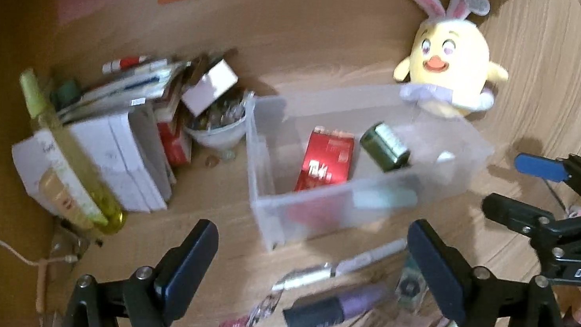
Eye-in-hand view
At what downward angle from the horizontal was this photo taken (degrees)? 43
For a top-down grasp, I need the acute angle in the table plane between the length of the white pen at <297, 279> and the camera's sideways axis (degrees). 12
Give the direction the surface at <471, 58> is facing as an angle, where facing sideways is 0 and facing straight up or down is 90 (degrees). 28
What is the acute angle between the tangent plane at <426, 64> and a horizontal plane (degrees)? 74
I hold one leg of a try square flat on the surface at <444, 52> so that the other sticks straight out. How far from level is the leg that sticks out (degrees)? 19
